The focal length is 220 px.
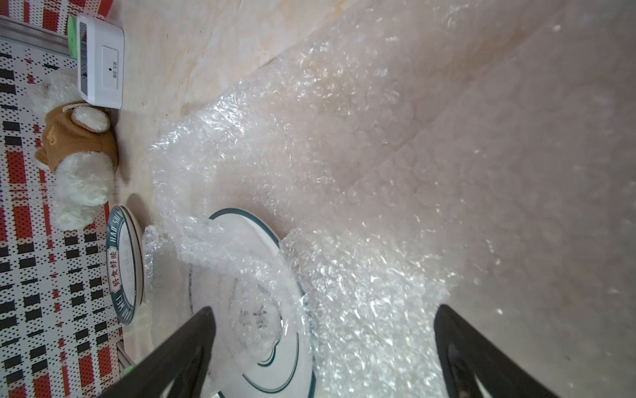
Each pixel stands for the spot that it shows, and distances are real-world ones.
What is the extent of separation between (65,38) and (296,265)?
0.868 m

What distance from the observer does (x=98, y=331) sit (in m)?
0.591

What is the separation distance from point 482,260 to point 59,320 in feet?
2.843

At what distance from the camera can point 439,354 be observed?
9.6 centimetres

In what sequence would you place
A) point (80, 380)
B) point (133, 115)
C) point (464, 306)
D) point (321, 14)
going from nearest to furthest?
point (464, 306)
point (321, 14)
point (133, 115)
point (80, 380)

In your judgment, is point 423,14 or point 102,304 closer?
point 423,14

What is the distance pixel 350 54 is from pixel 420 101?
0.054m

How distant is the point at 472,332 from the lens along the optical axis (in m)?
0.080

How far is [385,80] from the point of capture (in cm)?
13.0

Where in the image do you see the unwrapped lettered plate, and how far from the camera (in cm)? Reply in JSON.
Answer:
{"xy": [124, 265], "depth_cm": 45.2}

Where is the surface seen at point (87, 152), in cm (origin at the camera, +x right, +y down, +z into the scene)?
(-44.5, -8.0, 42.9)

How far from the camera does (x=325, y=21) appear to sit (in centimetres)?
15.1

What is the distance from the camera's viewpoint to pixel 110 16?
46.5 cm

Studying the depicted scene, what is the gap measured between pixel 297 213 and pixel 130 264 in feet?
1.494

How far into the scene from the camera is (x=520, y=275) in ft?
0.329

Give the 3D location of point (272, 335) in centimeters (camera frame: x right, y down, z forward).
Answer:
(-4.0, 11.4, 19.6)

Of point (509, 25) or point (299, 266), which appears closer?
point (509, 25)

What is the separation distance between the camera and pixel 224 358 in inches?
9.51
